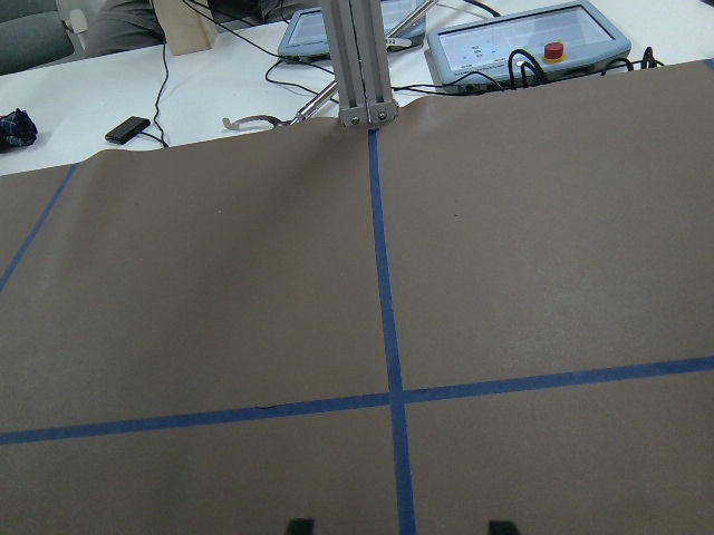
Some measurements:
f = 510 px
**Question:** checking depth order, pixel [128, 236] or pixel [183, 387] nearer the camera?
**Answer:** Pixel [183, 387], I think.

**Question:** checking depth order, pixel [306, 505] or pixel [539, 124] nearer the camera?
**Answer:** Pixel [306, 505], I think.

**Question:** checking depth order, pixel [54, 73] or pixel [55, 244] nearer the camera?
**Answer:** Pixel [55, 244], I think.

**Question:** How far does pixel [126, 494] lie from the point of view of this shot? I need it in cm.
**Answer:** Its depth is about 35.7 centimeters.

